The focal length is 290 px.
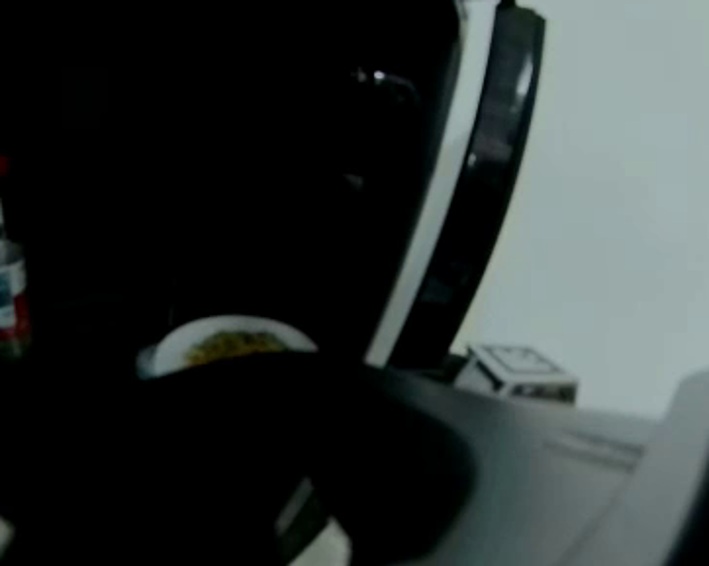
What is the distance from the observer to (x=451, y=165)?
23.4 cm

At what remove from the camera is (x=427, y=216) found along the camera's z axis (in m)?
0.252

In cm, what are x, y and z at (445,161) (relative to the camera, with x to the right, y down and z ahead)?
(7.9, -9.7, 23.5)

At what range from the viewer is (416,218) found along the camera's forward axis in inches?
9.74

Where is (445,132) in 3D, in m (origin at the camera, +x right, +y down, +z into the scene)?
(0.079, -0.118, 0.222)

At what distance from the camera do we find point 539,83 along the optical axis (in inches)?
7.73

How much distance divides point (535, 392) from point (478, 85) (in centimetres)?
22.5

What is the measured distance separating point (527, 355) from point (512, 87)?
0.203 metres

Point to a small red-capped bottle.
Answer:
(0, 286)

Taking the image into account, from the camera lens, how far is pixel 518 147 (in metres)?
0.211

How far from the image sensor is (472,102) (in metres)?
0.212

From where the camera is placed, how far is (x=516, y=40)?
0.181m

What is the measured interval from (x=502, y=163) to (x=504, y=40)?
10.2 centimetres

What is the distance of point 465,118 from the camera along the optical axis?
21.9 centimetres
